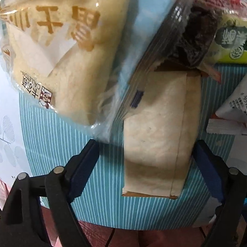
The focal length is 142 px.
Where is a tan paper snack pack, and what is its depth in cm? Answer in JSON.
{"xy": [159, 132], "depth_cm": 9.5}
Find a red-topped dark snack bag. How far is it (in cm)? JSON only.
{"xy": [201, 40], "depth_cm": 6.8}
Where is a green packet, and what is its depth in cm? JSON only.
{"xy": [240, 43], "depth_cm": 7.1}
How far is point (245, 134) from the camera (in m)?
0.11
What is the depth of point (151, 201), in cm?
12.0
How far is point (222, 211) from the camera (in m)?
0.04
